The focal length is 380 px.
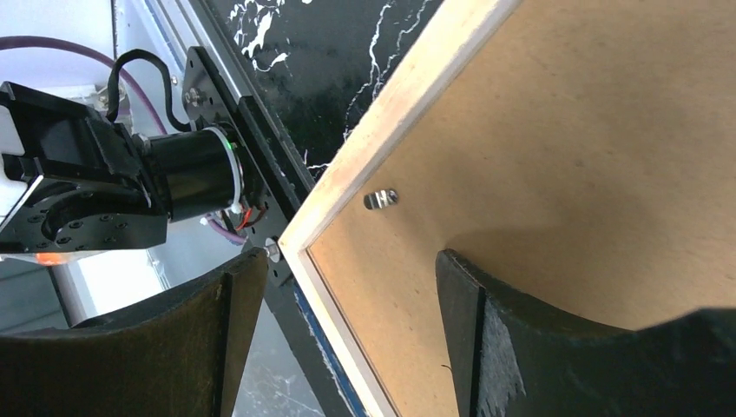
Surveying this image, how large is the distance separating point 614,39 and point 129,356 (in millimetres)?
128

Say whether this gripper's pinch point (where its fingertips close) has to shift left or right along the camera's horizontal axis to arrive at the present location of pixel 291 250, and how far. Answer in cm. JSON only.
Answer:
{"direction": "left", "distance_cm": 4.1}

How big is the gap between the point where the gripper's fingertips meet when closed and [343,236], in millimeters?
57

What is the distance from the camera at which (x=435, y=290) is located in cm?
16.6

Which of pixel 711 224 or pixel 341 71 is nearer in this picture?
pixel 711 224

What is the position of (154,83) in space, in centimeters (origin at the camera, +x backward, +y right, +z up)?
(-39.2, -22.6, 13.5)

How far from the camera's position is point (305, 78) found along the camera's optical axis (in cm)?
20.8

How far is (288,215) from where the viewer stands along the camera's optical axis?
10.24 inches

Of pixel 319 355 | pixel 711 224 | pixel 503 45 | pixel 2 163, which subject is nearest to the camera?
pixel 711 224

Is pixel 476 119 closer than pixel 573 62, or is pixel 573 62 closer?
pixel 573 62

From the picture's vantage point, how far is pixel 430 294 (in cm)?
16.9

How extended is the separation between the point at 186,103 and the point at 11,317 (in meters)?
2.013

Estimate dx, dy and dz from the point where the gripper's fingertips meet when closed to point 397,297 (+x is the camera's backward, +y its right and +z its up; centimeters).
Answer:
(-3.7, 2.2, -2.4)

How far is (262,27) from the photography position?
0.741 ft

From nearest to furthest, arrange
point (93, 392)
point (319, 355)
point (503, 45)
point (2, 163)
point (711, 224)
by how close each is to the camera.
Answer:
1. point (93, 392)
2. point (711, 224)
3. point (503, 45)
4. point (2, 163)
5. point (319, 355)

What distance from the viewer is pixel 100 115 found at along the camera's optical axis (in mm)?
227

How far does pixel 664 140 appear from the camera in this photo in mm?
93

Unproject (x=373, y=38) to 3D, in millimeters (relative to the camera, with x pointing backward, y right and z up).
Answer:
(-164, 2, 76)

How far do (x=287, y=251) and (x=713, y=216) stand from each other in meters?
0.201

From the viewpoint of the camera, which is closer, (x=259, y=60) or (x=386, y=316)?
(x=386, y=316)

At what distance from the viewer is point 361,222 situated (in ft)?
0.625

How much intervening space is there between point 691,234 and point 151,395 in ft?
0.421

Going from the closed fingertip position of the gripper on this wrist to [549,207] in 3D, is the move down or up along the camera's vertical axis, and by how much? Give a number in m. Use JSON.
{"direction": "up", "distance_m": 0.019}

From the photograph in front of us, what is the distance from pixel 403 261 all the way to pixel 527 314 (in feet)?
0.327

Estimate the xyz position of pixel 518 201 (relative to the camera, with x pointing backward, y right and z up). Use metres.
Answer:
(-0.126, 0.050, 0.003)

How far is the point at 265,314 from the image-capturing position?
35.1 cm
